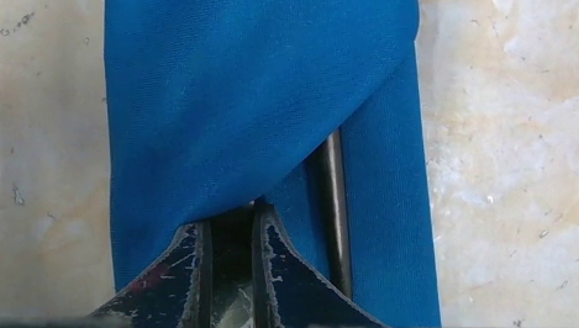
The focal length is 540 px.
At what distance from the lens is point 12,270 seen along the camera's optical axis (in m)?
0.16

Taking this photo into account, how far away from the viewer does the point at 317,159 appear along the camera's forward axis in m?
0.15

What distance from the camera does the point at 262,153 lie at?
14.7 centimetres

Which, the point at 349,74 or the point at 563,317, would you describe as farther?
the point at 563,317

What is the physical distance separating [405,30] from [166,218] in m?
0.09

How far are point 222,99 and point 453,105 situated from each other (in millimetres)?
69

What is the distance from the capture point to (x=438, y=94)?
16.1 centimetres

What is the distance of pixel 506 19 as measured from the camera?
160 millimetres

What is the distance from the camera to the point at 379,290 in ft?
0.53

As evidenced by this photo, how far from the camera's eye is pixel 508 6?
0.523 feet

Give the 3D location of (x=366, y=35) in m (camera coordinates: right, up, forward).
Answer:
(0.021, 0.036, 0.149)

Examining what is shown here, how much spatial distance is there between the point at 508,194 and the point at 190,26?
106 mm

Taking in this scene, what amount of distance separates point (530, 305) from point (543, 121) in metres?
0.06

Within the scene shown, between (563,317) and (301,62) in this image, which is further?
(563,317)

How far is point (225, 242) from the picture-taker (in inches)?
4.46

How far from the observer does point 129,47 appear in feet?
0.49

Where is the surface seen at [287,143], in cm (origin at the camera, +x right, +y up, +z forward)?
(-0.1, 0.6, 14.8)

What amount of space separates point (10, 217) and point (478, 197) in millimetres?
142

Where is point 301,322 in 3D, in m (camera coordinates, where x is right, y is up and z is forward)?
(0.002, -0.022, 0.075)

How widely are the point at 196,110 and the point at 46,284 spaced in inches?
2.83
